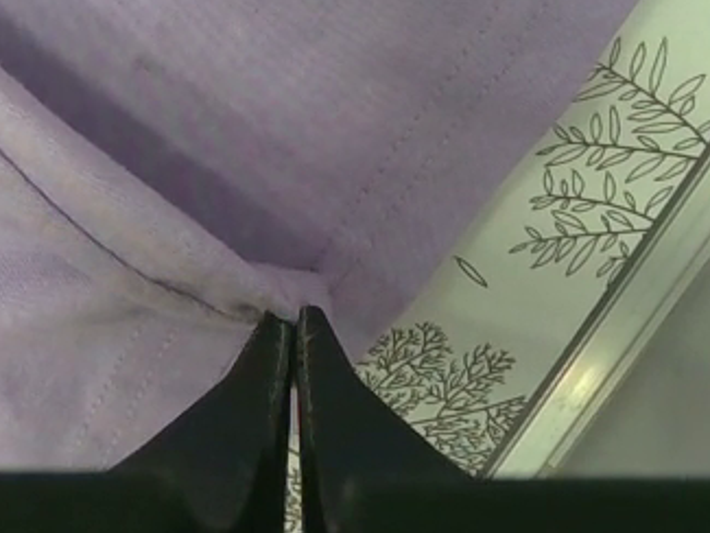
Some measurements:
Find the depth of point (x=57, y=92). (Unit: inches) Answer in a sentence. -> The distance between the lens and point (x=57, y=92) is 6.0 inches.
Estimate the camera's range to point (x=634, y=267). (Unit: inches) Answer in a sentence. -> The depth of point (x=634, y=267) is 6.6 inches.
From the camera, how far is point (x=442, y=221)? (Unit: inches) Answer in a sentence. -> The scene depth at point (x=442, y=221) is 6.4 inches.
Tell me how far it is between point (x=169, y=132) and point (x=634, y=267). (Unit: inches) Answer in a sentence. -> The Euclidean distance from point (x=169, y=132) to point (x=634, y=267) measures 3.6 inches.
